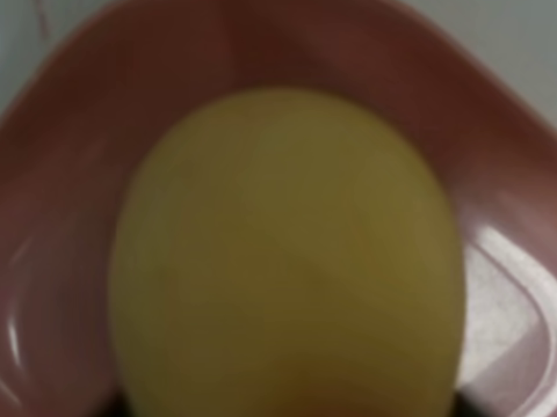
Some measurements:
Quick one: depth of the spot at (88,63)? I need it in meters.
It's about 0.13 m away.

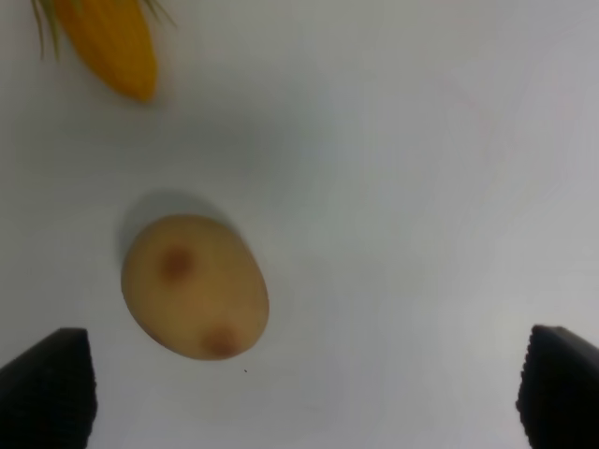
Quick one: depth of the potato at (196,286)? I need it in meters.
It's about 0.25 m away.

